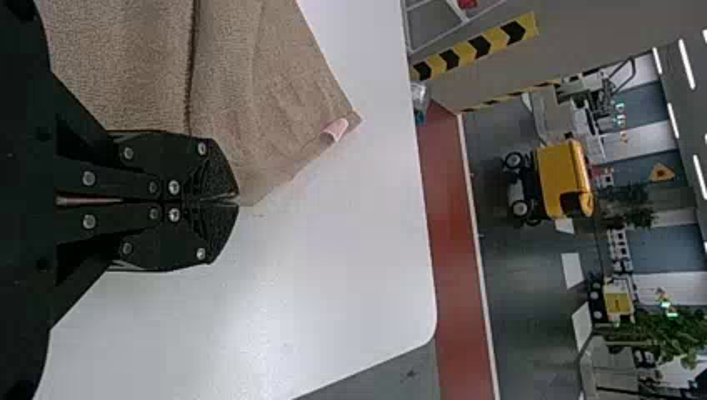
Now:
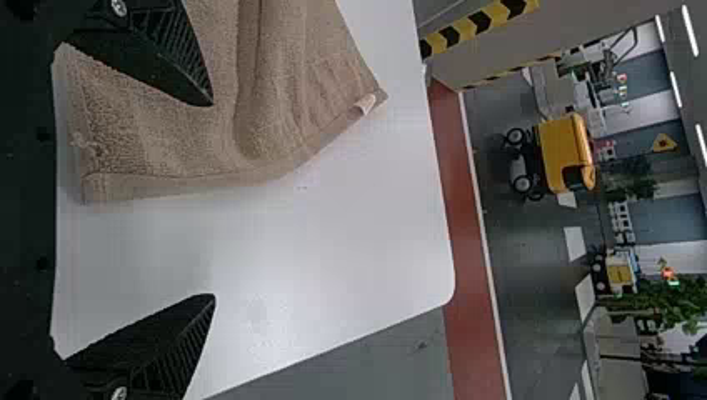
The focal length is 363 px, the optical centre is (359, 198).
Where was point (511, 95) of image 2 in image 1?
[510, 120]
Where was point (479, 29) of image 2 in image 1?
[478, 53]
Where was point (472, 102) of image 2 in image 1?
[471, 125]
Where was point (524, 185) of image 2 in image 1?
[522, 210]
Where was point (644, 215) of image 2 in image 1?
[642, 244]
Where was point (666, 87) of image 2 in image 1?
[663, 118]
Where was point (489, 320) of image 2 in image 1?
[482, 348]
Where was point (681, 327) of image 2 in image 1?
[679, 360]
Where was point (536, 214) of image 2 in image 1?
[533, 239]
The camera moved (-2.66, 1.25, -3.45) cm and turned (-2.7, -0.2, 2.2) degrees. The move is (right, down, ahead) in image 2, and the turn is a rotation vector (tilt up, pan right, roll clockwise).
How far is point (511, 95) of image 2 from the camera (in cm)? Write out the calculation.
Match in image 1: (510, 120)
Lens distortion: small
Corrected for the turn = (510, 120) rotated by (2.7, 0.2, -2.2) degrees = (510, 96)
Shift in x = 510 - 511 = -1 px, too small to triangulate
Estimated depth ≈ 461.9 cm
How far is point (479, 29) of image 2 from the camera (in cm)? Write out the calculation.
Match in image 1: (478, 53)
Lens distortion: small
Corrected for the turn = (478, 53) rotated by (2.7, 0.2, -2.2) degrees = (476, 28)
Shift in x = 476 - 479 = -3 px, too small to triangulate
Estimated depth ≈ 213.2 cm
